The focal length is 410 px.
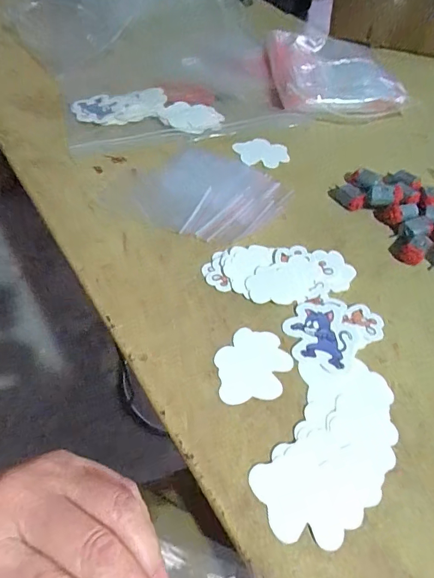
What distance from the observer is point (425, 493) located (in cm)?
25.2

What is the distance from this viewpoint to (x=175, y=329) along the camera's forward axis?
32.2 cm

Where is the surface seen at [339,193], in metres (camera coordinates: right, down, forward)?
(0.123, -0.096, 0.413)

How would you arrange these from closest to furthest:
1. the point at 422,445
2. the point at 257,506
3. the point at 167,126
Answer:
the point at 257,506
the point at 422,445
the point at 167,126

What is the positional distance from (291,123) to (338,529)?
0.440 metres

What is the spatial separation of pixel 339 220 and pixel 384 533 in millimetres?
270

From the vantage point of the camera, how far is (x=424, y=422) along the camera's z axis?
27.9 centimetres

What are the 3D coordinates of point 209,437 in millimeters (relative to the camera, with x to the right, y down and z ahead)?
(-5, 98, 270)

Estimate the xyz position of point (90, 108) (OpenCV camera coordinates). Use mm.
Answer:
(-155, -222, 502)

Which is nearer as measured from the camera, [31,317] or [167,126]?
[167,126]

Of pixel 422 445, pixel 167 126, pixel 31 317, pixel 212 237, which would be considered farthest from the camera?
pixel 31 317

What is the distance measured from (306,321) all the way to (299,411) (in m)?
0.074

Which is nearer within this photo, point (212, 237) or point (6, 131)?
point (212, 237)

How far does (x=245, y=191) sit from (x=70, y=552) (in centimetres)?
34.0

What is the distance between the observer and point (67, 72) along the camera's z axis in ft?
2.266

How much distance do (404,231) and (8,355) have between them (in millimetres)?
1103

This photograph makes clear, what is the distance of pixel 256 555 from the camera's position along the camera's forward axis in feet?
0.753

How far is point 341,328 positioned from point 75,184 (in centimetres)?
30.0

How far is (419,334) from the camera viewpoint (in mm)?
325

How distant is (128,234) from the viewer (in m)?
0.397

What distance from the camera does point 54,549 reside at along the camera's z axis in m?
0.161

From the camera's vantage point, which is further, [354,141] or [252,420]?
[354,141]

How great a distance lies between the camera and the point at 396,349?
0.316 m
